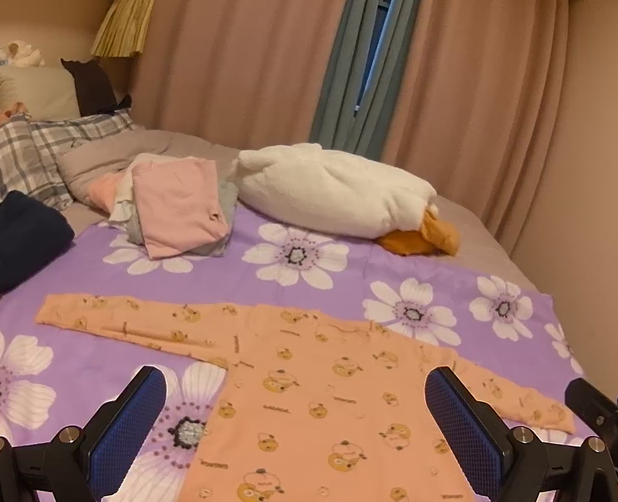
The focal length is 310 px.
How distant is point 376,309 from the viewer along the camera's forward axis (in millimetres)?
604

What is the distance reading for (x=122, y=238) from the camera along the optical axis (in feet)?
2.031

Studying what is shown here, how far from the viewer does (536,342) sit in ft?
1.964

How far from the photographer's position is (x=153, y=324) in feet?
1.350

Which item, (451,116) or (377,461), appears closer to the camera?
(377,461)

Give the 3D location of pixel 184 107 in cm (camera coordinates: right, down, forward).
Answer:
(-62.2, -75.0, 135.5)

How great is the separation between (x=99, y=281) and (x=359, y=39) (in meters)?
1.377

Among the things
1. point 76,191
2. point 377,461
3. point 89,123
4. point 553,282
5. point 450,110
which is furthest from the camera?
point 450,110

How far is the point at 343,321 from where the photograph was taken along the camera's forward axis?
1.775 feet

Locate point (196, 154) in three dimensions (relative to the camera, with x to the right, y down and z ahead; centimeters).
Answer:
(-45.4, -40.2, 114.8)

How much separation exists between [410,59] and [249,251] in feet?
3.781

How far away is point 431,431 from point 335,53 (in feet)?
4.688

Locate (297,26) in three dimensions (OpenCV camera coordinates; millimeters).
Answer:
(-41, -1056, 1155)

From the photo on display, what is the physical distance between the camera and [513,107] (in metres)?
1.154

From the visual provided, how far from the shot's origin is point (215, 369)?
14.95 inches

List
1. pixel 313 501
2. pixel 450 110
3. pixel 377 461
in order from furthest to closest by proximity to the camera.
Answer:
pixel 450 110 > pixel 377 461 > pixel 313 501

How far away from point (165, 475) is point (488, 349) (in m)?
0.625

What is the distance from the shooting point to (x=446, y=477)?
0.274 m

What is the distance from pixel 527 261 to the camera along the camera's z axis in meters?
1.301

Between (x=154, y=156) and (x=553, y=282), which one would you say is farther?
(x=553, y=282)

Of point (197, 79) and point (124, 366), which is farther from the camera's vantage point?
point (197, 79)

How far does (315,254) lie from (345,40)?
1078 millimetres

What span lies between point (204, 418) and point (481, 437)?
12.91 inches
